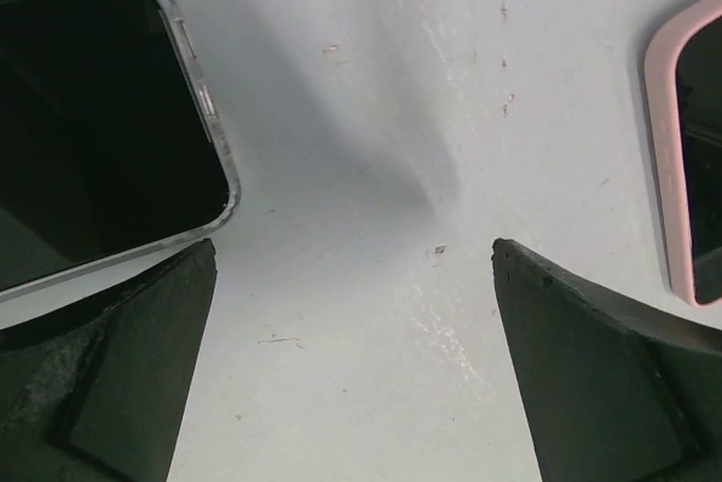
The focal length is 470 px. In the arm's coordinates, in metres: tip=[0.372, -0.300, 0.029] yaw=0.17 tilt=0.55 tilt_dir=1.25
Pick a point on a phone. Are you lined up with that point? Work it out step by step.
Phone: at (100, 166)
Spot straight below the gripper: (340, 229)
Gap right in the picture ≈ -0.067 m
Gap up in the picture ≈ 0.034 m
Picture right, in the arm's axes = (cos(yaw), sin(yaw)) = (cos(0.17), sin(0.17)) = (0.986, 0.169)
Picture up, in the arm's axes = (-sin(yaw), cos(yaw)) = (-0.169, 0.986)
Move = gap right × picture right + gap up × picture up = -0.067 × (0.986, 0.169) + 0.034 × (-0.169, 0.986) = (-0.072, 0.022) m
Goal = tip + move = (0.372, -0.300) + (-0.072, 0.022) = (0.300, -0.278) m
Length of the move = √((-0.072)² + 0.022²) = 0.075 m
Lined up (within 0.02 m)? 0.075 ≥ 0.02, so no
